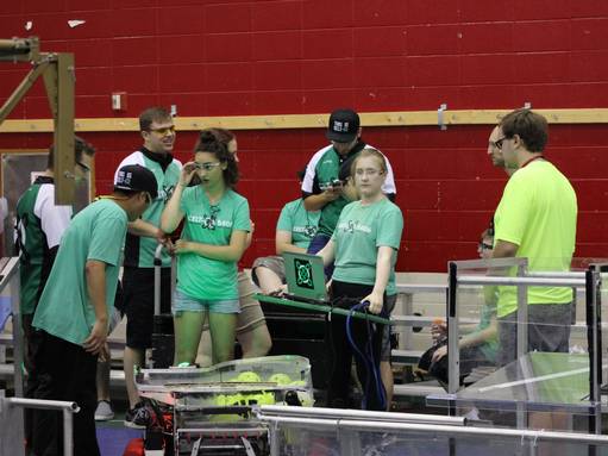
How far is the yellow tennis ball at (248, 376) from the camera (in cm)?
1007.0
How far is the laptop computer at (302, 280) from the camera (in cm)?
1097.6
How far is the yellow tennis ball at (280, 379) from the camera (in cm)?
1000.7
